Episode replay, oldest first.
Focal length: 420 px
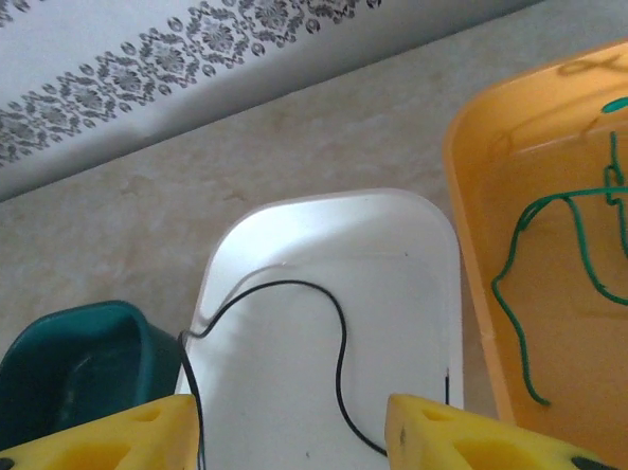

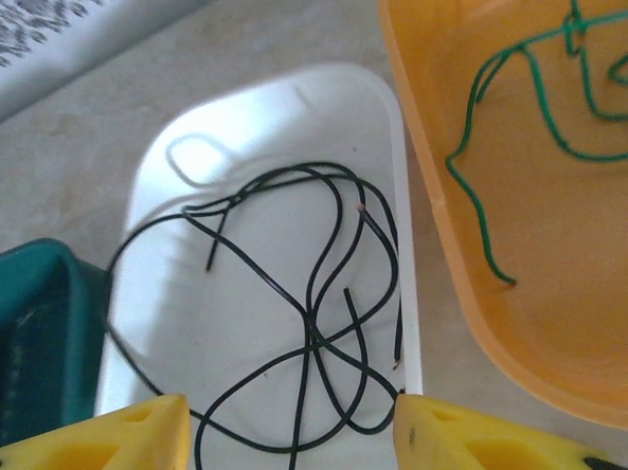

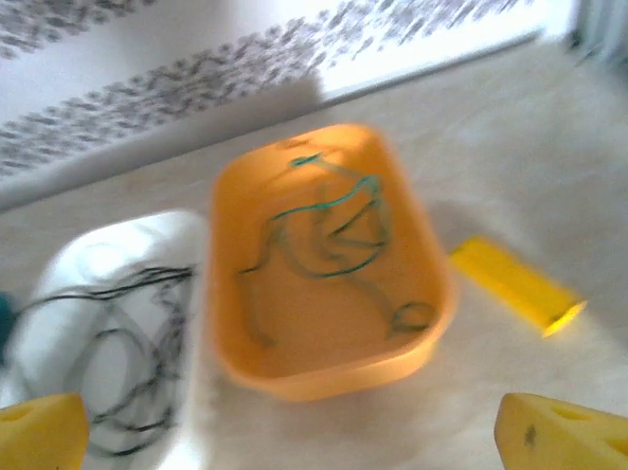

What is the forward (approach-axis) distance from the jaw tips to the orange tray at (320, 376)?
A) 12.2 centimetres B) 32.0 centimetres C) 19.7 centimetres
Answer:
A)
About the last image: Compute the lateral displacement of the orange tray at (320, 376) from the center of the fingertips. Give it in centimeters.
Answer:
Right: 1.8 centimetres
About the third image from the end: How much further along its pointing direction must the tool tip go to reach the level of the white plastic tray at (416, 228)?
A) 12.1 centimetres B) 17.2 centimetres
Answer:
B)
